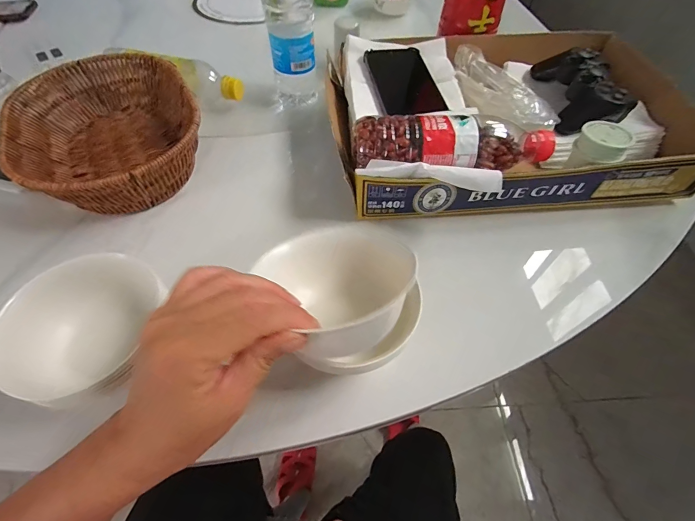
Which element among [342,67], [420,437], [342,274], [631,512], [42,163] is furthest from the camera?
[631,512]

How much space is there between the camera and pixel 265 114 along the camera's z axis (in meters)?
0.527

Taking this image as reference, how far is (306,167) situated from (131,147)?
0.780ft

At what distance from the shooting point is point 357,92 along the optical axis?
41.5 centimetres

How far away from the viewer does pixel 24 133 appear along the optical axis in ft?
1.321

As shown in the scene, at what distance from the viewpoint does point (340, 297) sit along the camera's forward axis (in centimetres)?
25.3

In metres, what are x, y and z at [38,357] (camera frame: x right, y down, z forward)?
(-0.235, 0.074, 0.258)

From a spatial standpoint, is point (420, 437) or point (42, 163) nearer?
point (42, 163)

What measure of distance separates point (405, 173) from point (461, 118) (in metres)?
0.077

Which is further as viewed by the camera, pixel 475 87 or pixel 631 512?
pixel 631 512

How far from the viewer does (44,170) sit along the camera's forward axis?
15.38 inches

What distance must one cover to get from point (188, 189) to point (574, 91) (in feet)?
1.671

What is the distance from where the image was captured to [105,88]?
0.493 meters

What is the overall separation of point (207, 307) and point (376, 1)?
77.5 centimetres

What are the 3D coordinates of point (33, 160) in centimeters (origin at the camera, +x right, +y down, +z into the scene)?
(-35.5, -11.3, 38.4)

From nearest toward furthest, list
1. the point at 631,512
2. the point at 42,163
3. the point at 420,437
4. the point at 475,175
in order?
the point at 475,175
the point at 42,163
the point at 420,437
the point at 631,512

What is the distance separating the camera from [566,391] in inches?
40.04

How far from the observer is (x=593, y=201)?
0.384m

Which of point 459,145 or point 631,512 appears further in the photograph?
point 631,512

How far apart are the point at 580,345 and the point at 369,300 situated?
1237 mm

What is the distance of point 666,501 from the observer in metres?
0.815

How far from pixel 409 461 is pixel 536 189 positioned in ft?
1.377

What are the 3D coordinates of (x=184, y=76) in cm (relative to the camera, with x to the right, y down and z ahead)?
(-24.4, -27.6, 50.9)
